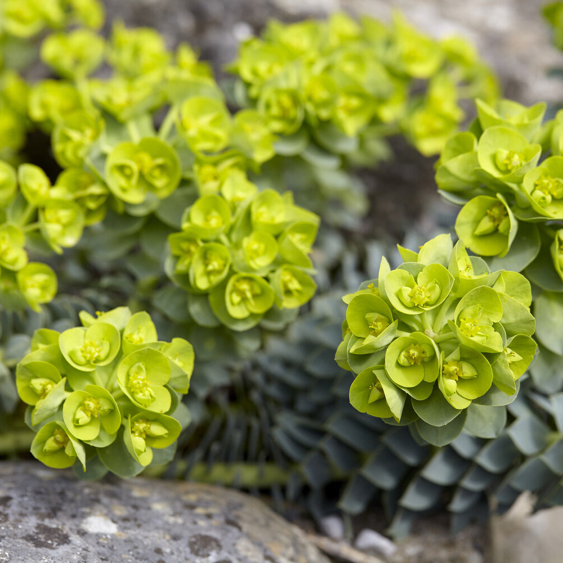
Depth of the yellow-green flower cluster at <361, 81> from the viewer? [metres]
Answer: 0.334 m
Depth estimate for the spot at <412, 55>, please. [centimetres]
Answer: 35.6 cm
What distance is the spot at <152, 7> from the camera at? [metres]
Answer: 0.425 m
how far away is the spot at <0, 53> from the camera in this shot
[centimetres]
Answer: 37.8 cm
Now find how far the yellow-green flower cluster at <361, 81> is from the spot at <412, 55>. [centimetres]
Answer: 3.6 cm
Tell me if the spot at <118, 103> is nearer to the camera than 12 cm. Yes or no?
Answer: no
